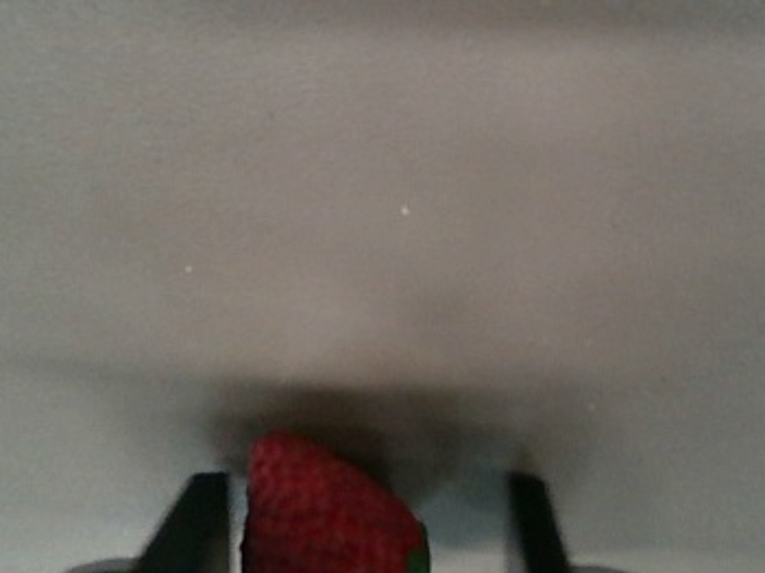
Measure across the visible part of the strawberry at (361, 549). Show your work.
Real size: about 3.0 cm
Edges: (245, 539), (427, 555)
Apparent size = sqrt((427 - 245)^2 + (555 - 539)^2) = 183 px
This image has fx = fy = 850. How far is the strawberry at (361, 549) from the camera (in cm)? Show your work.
Depth = focal length * real size / apparent size = 850 * 3.0 / 183 = 13.9 cm
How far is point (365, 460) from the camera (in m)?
0.155
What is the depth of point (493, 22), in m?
0.115
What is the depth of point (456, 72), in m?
0.119
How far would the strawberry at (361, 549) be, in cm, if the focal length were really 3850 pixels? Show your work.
Depth = focal length * real size / apparent size = 3850 * 3.0 / 183 = 63.1 cm
